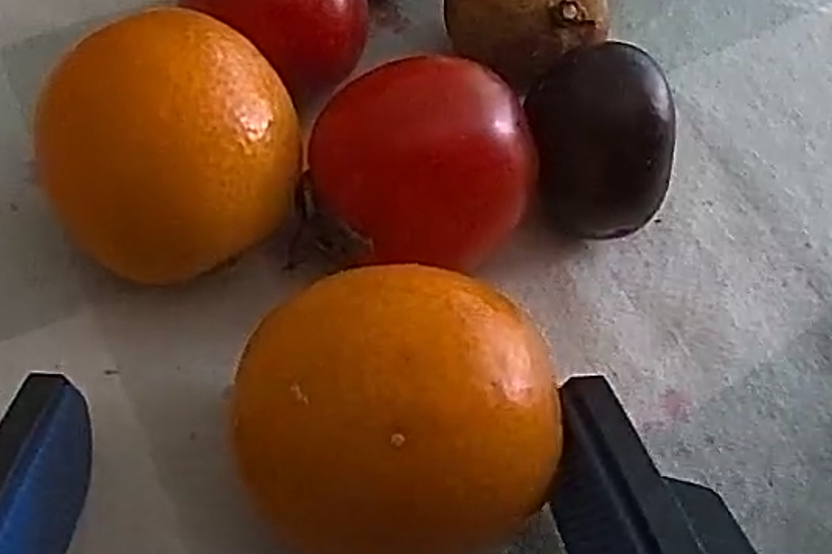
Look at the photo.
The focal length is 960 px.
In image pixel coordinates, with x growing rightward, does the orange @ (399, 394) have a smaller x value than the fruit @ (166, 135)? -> no
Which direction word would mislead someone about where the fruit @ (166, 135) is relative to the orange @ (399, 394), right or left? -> right
